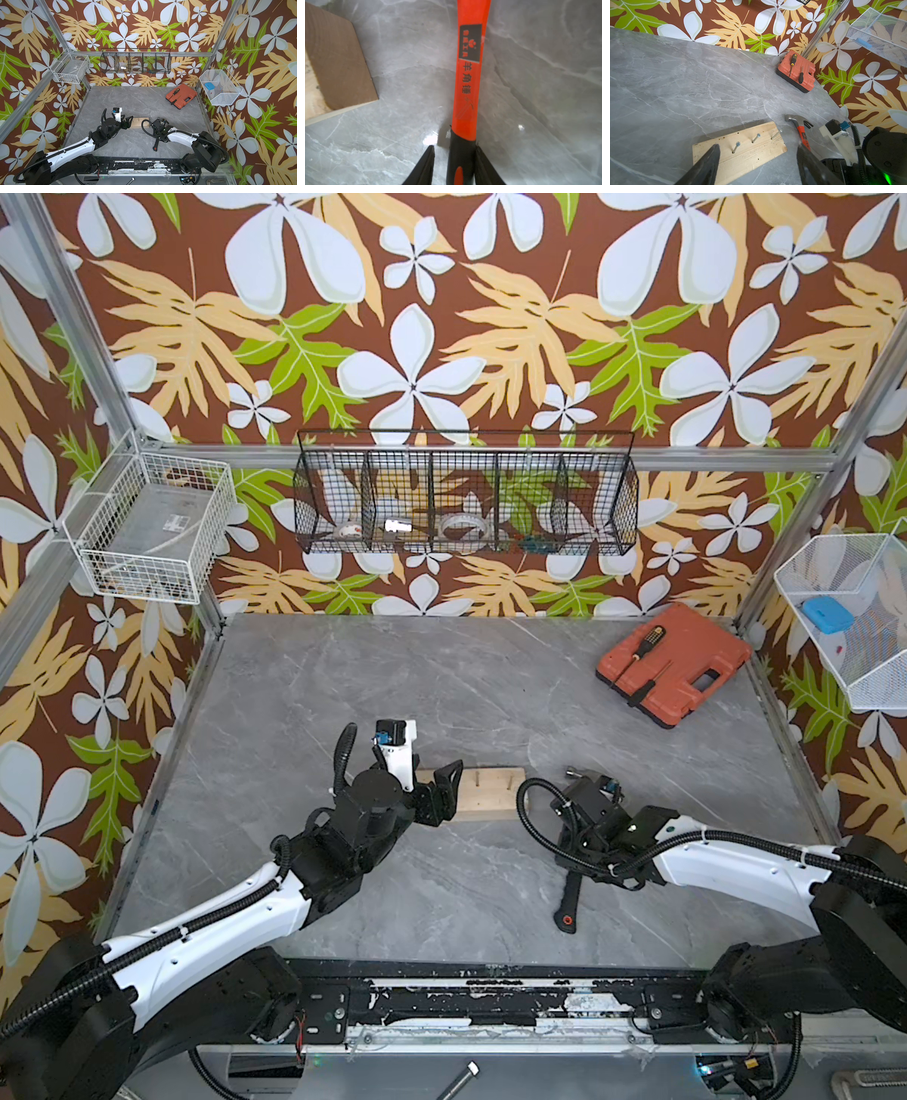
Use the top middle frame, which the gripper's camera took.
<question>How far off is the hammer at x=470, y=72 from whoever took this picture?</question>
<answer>Looks like 0.071 m.</answer>
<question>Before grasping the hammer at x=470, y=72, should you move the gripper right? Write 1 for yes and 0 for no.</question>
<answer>1</answer>
